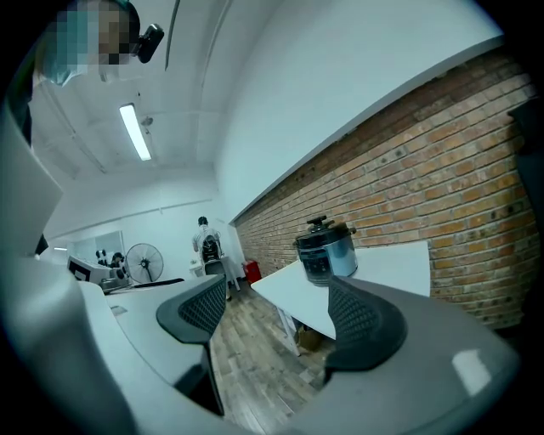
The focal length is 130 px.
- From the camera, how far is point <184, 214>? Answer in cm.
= 269.1
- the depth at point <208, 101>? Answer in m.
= 1.497
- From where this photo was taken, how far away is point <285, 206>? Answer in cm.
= 128.0
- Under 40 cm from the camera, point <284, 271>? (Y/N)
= N.
